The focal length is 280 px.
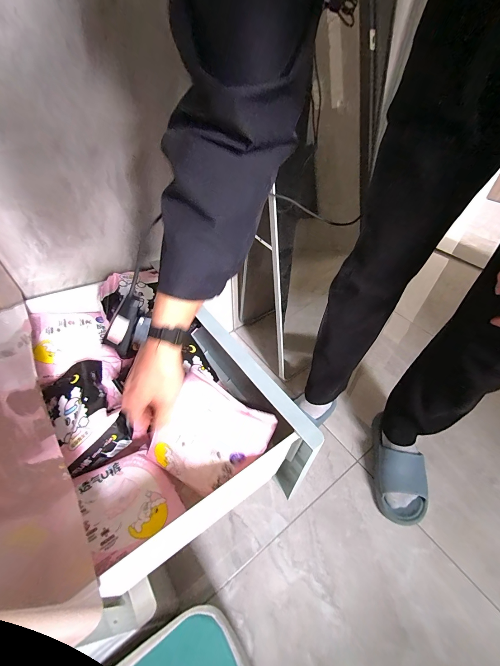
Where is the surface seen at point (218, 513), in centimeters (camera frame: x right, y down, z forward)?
(-5.4, 30.3, 47.1)

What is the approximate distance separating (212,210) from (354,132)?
1.43 metres

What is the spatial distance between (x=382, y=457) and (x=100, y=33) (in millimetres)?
999

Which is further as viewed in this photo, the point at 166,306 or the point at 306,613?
the point at 306,613

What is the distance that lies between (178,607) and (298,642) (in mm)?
235

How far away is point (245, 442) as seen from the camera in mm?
387

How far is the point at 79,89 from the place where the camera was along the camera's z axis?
0.45 metres

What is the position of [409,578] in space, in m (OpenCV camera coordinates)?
(0.335, 0.516, 0.587)

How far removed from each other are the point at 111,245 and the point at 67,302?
0.502 ft

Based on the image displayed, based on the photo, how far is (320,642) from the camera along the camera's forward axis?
525 millimetres

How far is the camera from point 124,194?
57.9 centimetres

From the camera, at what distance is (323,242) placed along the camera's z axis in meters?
1.55

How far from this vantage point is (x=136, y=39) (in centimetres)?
45.9

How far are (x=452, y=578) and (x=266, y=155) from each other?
0.86m

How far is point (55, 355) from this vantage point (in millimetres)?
501

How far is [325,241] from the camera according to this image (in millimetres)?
1551

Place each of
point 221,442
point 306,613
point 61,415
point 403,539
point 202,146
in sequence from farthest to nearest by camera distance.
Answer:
point 403,539
point 306,613
point 61,415
point 221,442
point 202,146

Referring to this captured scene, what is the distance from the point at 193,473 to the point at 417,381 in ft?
1.69

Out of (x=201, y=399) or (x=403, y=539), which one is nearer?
(x=201, y=399)

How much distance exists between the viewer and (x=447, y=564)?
23.71 inches

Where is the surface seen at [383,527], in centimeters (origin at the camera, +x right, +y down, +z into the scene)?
(30.7, 44.9, 64.5)

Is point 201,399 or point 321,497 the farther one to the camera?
point 321,497

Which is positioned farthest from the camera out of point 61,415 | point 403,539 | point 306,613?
point 403,539
